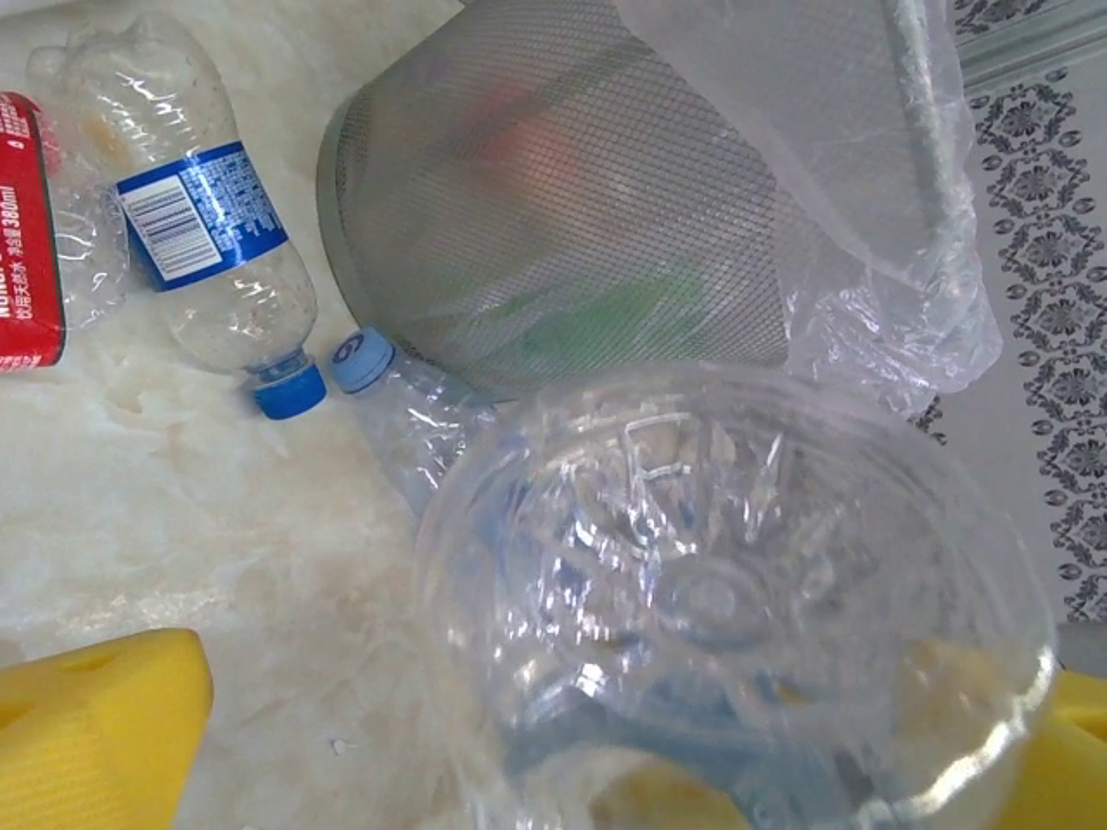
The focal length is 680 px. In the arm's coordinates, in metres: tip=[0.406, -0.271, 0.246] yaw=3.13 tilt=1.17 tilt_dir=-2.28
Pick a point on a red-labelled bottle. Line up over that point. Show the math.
Red-labelled bottle: at (26, 225)
Going straight down, the gripper lands: left of the image
Error right in the image ≈ -0.025 m, after correcting for the viewing angle (in raw pixels, the point is right of the landing spot)
Error up in the image ≈ 0.123 m
Image right, in the arm's axes = (cos(yaw), sin(yaw)) = (cos(3.13), sin(3.13)) = (-1.000, 0.012)
Image up, in the arm's axes = (-sin(yaw), cos(yaw)) = (-0.012, -1.000)
Move = error right × image right + error up × image up = -0.025 × (-1.000, 0.012) + 0.123 × (-0.012, -1.000) = (0.024, -0.123) m
New position = tip + move = (0.406, -0.271) + (0.024, -0.123) = (0.430, -0.394) m
Distance to move = √(0.024² + (-0.123)²) = 0.125 m
Lined up already (within 0.02 m)? 0.125 ≥ 0.02, so no
